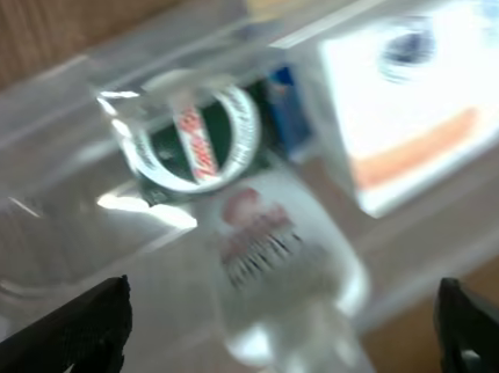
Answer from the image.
Centering the tool tip on the container @ (37, 224) calls for a sideways translation of 5 in to the left.
Along the tool axis, the container @ (37, 224) sits beyond the tool tip by 3 in.
